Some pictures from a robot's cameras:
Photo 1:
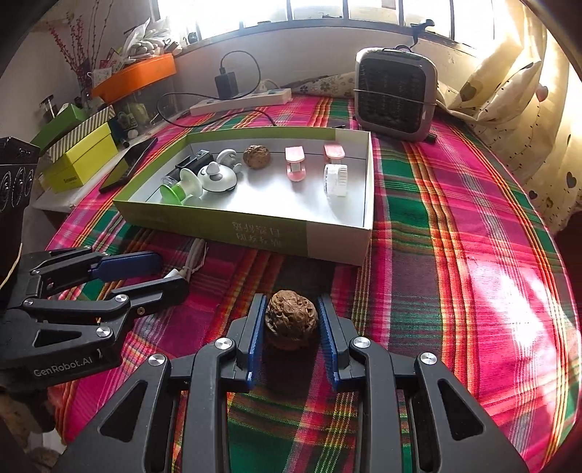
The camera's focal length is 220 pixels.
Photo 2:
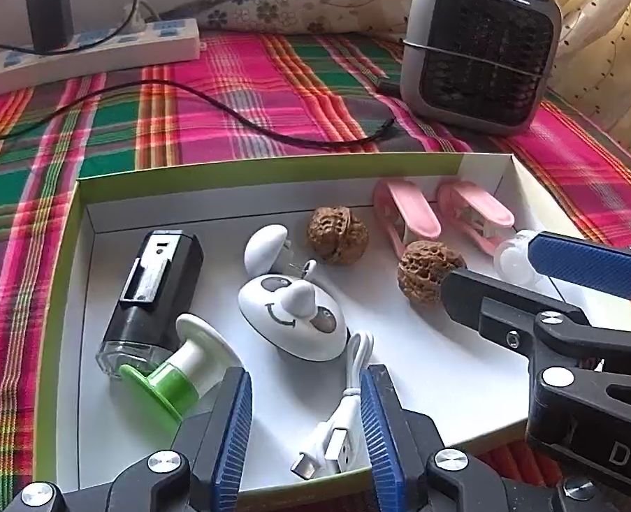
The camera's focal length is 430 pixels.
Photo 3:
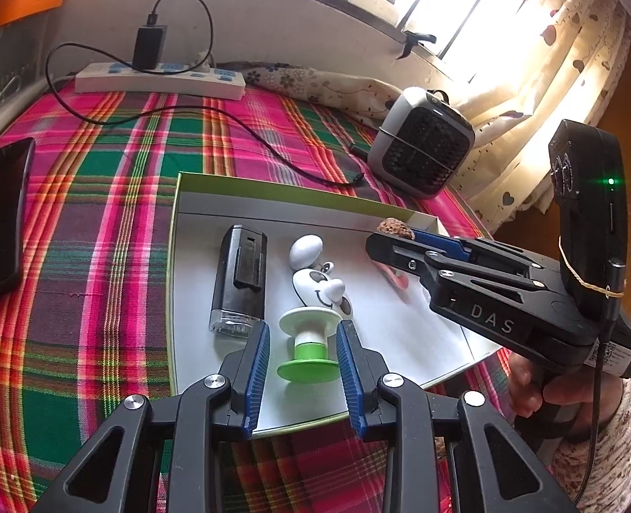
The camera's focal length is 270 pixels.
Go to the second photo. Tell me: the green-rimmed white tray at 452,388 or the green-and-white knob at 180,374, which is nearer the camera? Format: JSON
{"estimate": "green-and-white knob"}
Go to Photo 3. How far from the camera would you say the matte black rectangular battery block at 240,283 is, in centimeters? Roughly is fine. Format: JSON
{"estimate_cm": 13}
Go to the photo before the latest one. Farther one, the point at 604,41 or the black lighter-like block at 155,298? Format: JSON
{"estimate": "point at 604,41"}
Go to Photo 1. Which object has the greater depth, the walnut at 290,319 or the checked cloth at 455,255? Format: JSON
{"estimate": "checked cloth"}
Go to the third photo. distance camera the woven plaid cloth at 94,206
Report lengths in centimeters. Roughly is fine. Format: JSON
{"estimate_cm": 14}
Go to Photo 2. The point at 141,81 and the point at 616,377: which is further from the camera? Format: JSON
{"estimate": "point at 141,81"}
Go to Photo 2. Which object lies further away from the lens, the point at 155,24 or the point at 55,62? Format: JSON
{"estimate": "point at 155,24"}
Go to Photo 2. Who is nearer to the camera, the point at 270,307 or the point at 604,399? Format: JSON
{"estimate": "point at 604,399"}
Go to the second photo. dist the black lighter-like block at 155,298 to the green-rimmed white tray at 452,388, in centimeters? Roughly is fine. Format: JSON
{"estimate_cm": 12}
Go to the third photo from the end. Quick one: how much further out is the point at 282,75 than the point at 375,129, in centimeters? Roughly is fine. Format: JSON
{"estimate_cm": 19}
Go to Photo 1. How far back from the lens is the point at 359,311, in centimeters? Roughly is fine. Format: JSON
{"estimate_cm": 13}
